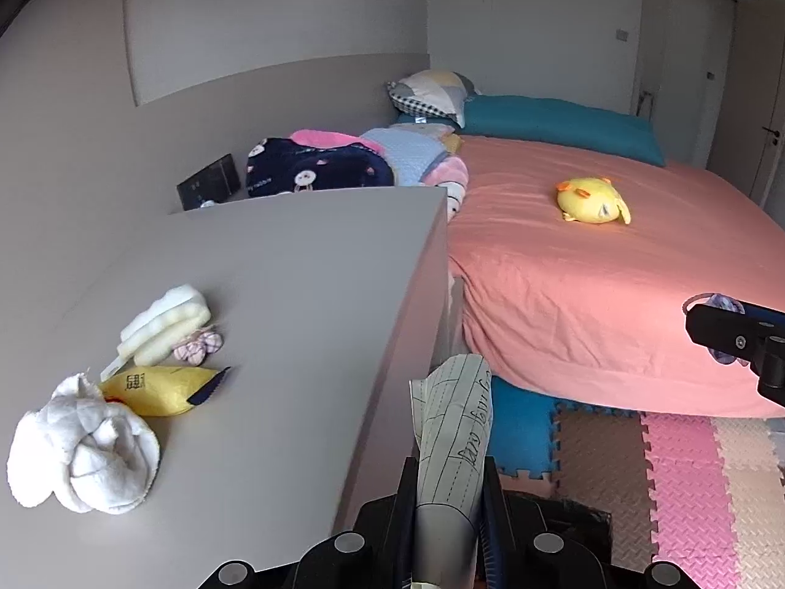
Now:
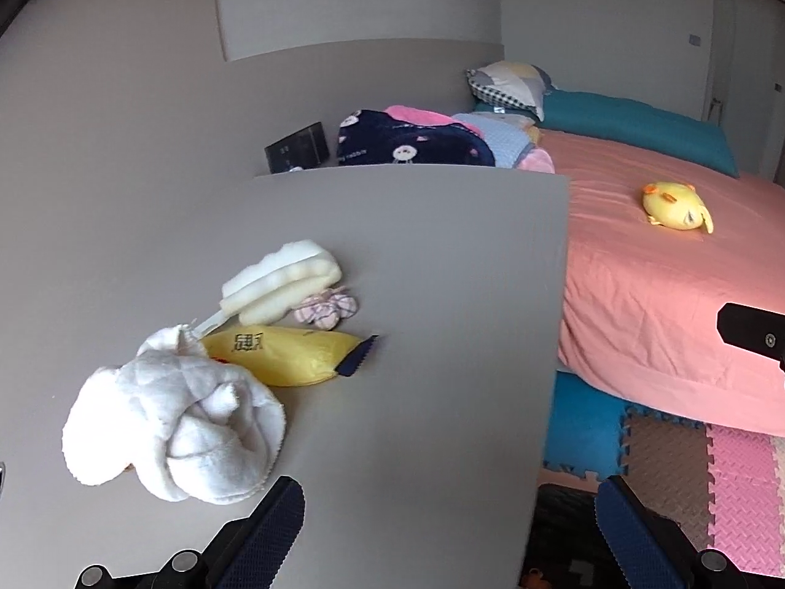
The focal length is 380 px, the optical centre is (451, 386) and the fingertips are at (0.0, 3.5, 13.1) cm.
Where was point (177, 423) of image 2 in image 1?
[74, 451]
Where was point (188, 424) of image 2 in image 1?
[82, 451]
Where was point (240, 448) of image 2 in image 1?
[123, 468]
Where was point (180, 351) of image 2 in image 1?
[80, 394]
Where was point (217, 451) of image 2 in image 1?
[103, 470]
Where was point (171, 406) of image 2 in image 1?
[69, 438]
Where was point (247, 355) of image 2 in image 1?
[134, 392]
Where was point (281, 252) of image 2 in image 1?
[164, 298]
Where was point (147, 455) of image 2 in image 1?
[57, 477]
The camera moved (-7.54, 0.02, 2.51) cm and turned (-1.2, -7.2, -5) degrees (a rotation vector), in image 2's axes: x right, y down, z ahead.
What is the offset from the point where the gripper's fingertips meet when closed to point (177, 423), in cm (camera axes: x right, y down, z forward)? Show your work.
In image 1: (74, 451)
Lens distortion: too large to triangulate
Depth ≈ 12.1 cm
Right of the camera ≈ -10.9 cm
Down from the camera ≈ 1.5 cm
From the fingertips = (right, down, depth) - fingertips = (-10.9, 1.5, 12.1) - (0.0, 3.5, 13.1) = (-10.9, -2.0, -1.0) cm
Between the fingers? no
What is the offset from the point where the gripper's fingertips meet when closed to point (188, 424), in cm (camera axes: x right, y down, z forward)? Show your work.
In image 1: (82, 451)
Lens distortion: too large to triangulate
Depth ≈ 12.4 cm
Right of the camera ≈ -10.5 cm
Down from the camera ≈ 1.5 cm
From the fingertips = (right, down, depth) - fingertips = (-10.5, 1.5, 12.4) - (0.0, 3.5, 13.1) = (-10.5, -2.0, -0.7) cm
Between the fingers? no
